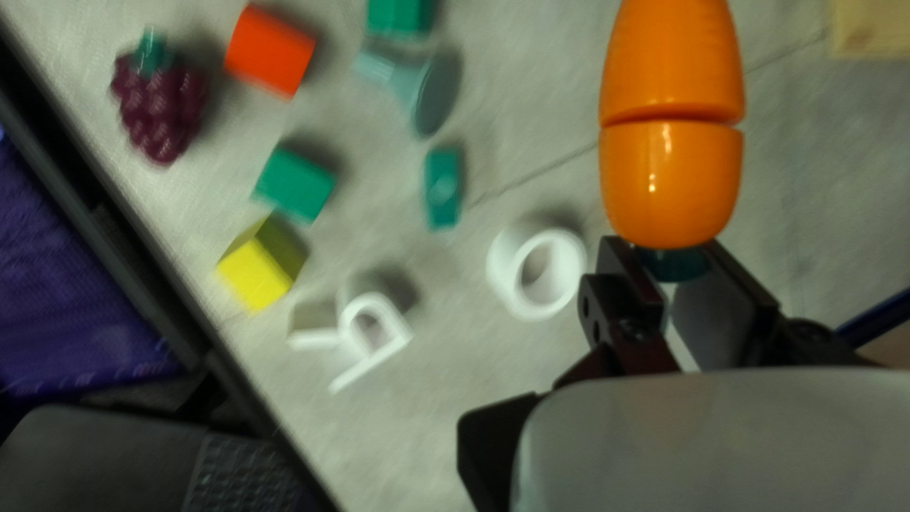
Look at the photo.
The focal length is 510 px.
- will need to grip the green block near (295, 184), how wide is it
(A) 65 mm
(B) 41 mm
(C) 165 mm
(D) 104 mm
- B
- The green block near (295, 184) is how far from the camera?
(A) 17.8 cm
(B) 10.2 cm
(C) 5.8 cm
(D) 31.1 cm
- D
